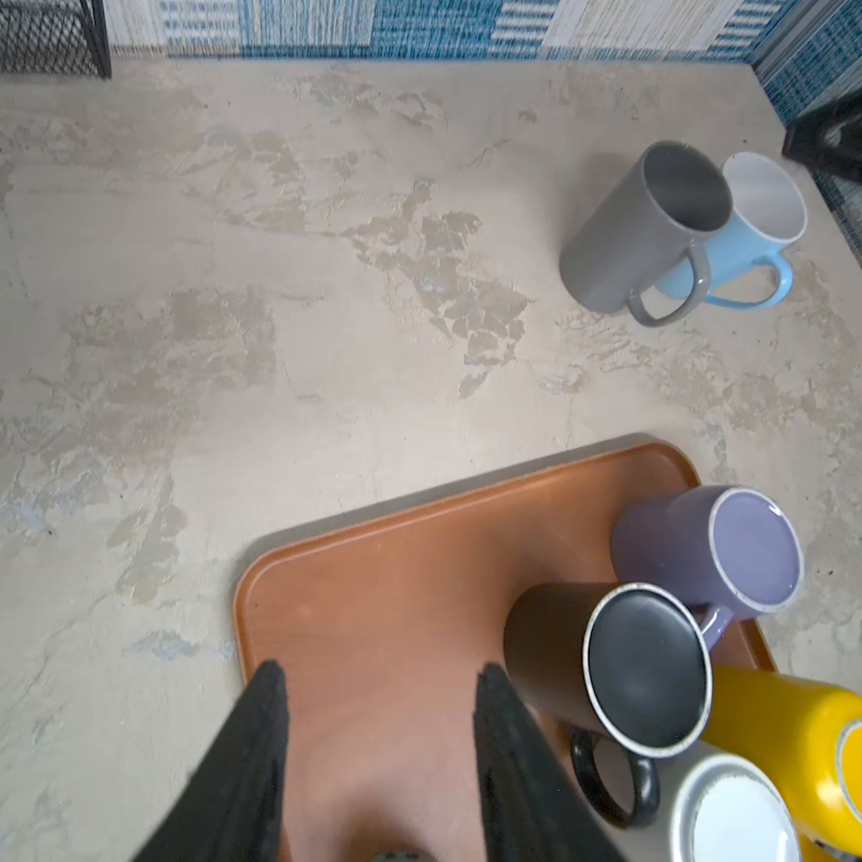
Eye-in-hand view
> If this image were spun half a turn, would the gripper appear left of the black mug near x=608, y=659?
no
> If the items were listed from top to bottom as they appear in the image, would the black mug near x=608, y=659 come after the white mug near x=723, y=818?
no
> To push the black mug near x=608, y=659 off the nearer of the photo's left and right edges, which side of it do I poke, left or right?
left
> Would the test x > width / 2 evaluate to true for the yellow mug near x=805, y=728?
yes
